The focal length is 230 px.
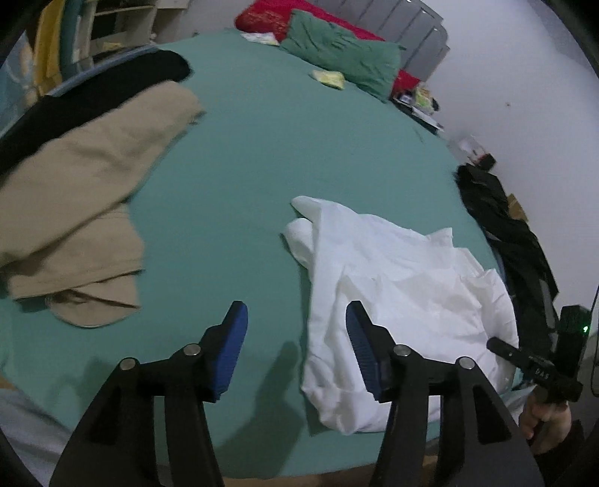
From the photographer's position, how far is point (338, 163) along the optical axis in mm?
351

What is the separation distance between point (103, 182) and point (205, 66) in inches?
18.78

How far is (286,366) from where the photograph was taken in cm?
16.0

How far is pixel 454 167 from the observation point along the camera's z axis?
847mm

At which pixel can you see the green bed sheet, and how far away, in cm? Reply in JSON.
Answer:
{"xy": [261, 157], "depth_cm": 27.8}

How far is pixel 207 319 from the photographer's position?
0.513ft

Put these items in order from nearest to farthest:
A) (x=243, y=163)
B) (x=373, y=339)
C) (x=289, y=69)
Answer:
(x=373, y=339) → (x=243, y=163) → (x=289, y=69)

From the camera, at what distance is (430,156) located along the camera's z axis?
70.0 cm

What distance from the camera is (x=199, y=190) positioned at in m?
0.211

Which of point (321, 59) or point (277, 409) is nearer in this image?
point (277, 409)

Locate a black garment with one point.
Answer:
(93, 97)

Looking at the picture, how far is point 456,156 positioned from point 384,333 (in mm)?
2452

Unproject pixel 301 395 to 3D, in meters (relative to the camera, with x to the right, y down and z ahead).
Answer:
(0.004, 0.116, 0.150)

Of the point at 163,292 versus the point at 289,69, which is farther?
the point at 289,69

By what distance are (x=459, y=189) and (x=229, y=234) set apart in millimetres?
791

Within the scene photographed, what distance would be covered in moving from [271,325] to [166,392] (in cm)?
12.7

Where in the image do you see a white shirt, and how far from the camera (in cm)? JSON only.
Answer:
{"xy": [404, 296], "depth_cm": 21.6}

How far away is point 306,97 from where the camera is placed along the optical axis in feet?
1.589

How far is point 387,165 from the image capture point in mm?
440

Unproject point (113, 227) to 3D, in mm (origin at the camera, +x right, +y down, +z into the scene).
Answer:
(-143, -13, 139)
